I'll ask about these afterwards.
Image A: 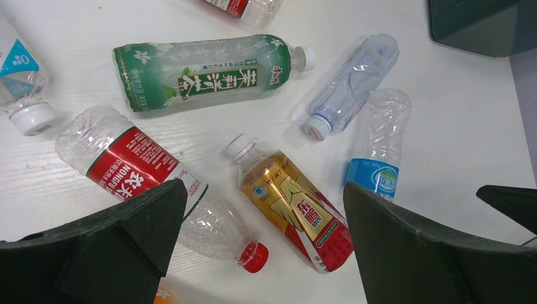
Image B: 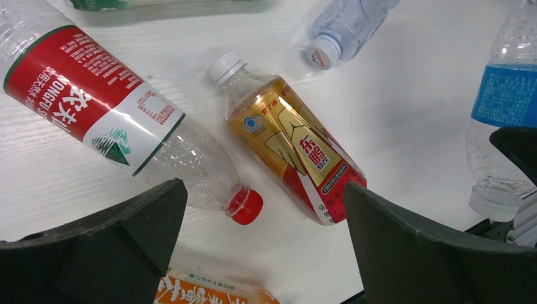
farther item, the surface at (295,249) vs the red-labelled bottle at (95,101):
the surface at (295,249)
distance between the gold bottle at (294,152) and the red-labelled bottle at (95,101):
146 millimetres
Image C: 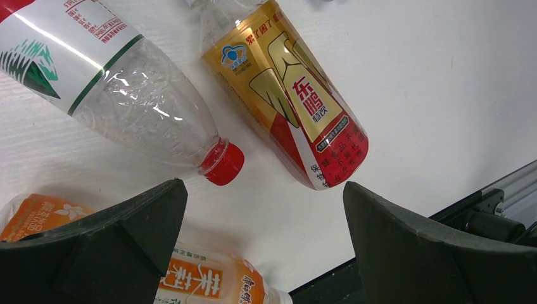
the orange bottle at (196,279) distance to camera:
188 millimetres
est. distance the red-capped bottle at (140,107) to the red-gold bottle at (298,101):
98 millimetres
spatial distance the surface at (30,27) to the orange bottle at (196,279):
166 millimetres
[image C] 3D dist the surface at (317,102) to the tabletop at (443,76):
260 millimetres
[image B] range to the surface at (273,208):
298 millimetres
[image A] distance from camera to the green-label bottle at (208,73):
271 millimetres
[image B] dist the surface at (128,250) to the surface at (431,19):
463 millimetres
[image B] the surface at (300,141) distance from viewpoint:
231 millimetres
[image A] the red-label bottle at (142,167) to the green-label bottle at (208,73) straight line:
110 millimetres
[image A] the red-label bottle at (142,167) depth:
239 millimetres
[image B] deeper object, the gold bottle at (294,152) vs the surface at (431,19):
the surface at (431,19)
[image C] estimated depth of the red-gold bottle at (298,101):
186 millimetres
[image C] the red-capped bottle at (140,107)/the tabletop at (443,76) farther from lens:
the tabletop
